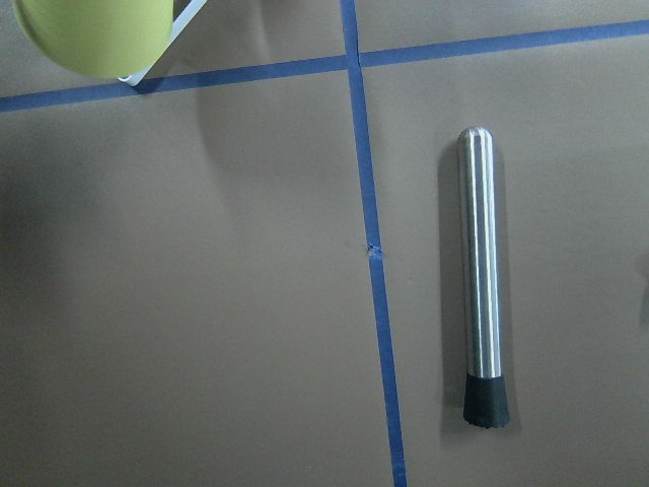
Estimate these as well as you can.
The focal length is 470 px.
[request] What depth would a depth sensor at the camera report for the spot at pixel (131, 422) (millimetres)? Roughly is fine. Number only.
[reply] 353
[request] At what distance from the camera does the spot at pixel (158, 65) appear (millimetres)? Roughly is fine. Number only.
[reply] 327
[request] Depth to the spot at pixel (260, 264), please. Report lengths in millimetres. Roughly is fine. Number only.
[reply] 342
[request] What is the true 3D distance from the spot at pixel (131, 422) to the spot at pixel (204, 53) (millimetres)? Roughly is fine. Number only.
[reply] 274
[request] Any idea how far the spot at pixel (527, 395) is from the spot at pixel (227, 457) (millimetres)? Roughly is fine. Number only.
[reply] 231
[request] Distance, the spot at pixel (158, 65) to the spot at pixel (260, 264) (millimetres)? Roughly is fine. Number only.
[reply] 155
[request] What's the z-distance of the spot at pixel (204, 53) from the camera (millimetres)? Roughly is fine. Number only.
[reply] 326
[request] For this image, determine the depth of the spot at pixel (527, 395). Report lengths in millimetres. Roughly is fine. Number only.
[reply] 355
